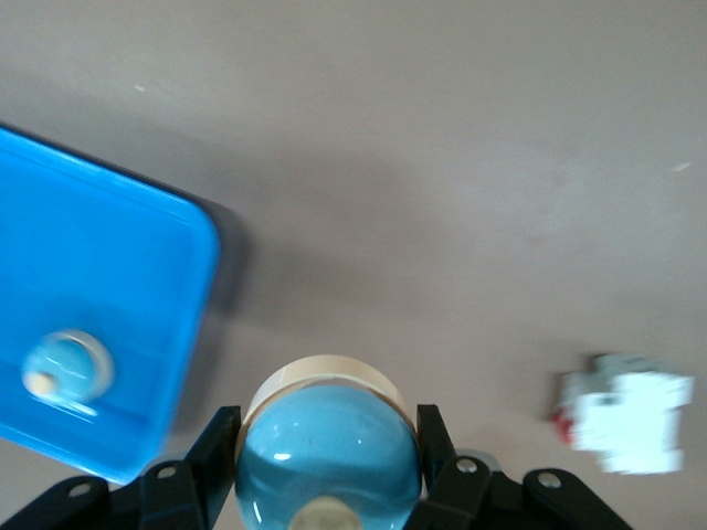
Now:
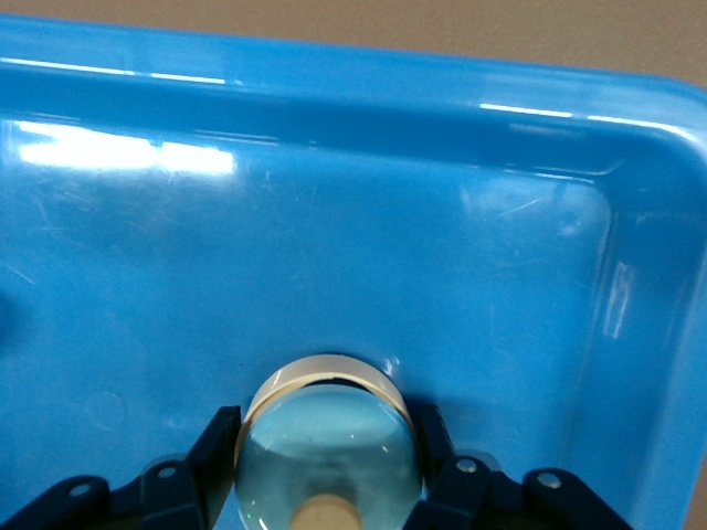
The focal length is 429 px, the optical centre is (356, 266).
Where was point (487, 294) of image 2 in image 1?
[153, 258]
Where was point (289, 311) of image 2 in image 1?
[79, 247]
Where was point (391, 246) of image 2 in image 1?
[120, 230]
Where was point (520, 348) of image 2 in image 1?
[163, 283]
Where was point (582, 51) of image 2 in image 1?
[198, 174]
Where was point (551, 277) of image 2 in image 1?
[176, 257]
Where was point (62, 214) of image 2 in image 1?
out of view
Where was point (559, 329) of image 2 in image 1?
[177, 278]
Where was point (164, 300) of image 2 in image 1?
[29, 230]
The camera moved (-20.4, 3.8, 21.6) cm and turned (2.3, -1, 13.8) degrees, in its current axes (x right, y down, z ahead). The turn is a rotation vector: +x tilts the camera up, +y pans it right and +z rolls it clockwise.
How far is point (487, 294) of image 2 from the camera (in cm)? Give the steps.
In image 1: (153, 258)
Lens distortion: small
With the camera's turn undone = (153, 258) rotated by (-2.3, 1, -13.8) degrees = (168, 323)
Shift in x = 168 − 487 = -319 px
Pixels from centre = 168 − 356 = -188 px
Depth = (focal length × move right − pixels from centre × move ahead) ÷ shift = (429 × (-20.4) − (-188) × 21.6) ÷ (-319) = (-8751.6 − (-4060.8)) ÷ (-319) = -4690.8 ÷ (-319) = 14.7 cm
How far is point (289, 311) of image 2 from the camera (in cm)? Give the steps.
In image 1: (79, 247)
Lens distortion: small
With the camera's turn undone = (79, 247) rotated by (-2.3, 1, -13.8) degrees = (94, 329)
Shift in x = 94 − 289 = -195 px
Pixels from centre = 94 − 356 = -262 px
Depth = (focal length × move right − pixels from centre × move ahead) ÷ shift = (429 × (-20.4) − (-262) × 21.6) ÷ (-195) = (-8751.6 − (-5659.2)) ÷ (-195) = -3092.4 ÷ (-195) = 15.9 cm
